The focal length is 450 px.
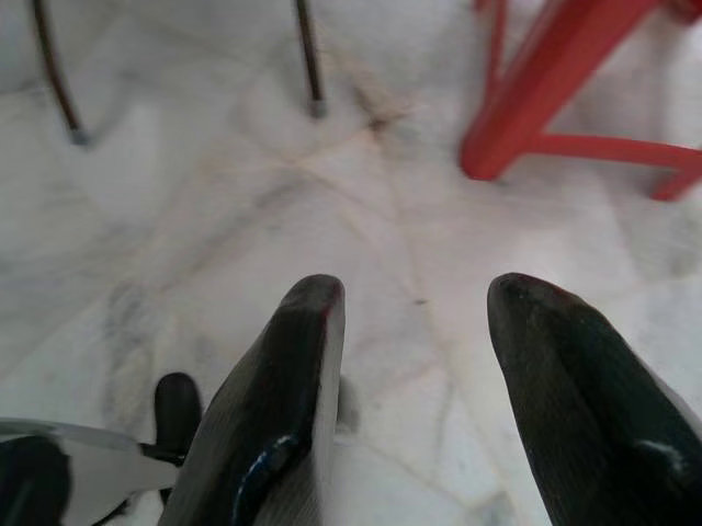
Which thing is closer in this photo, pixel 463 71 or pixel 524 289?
pixel 524 289

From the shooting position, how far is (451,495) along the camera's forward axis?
64.4cm

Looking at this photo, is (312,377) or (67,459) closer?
(312,377)

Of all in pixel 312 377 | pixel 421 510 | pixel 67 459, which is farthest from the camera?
pixel 421 510

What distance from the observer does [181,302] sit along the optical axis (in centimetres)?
69.6

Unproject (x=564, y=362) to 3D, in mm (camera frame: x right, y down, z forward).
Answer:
(32, 16, 66)

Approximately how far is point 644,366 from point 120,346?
75.3 centimetres

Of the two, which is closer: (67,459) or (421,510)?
(67,459)

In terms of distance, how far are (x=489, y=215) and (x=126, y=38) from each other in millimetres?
752

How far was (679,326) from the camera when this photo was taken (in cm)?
73.1

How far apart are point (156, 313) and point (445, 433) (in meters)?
0.481

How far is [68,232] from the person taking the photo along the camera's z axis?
2.459 feet

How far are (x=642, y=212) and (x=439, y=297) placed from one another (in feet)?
1.420

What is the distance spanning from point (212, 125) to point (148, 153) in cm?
12.5

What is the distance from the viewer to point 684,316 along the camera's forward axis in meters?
0.738

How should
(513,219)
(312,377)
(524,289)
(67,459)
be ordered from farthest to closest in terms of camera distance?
1. (513,219)
2. (67,459)
3. (524,289)
4. (312,377)

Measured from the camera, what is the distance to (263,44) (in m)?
0.825

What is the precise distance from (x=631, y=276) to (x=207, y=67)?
33.54 inches

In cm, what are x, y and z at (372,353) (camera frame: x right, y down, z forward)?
(3.5, 14.9, 68.1)

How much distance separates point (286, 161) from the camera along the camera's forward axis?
752 millimetres

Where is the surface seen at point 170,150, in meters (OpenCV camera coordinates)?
(-0.322, -0.190, 0.799)

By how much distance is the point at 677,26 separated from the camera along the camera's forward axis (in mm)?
840

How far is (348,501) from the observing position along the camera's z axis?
64.7cm
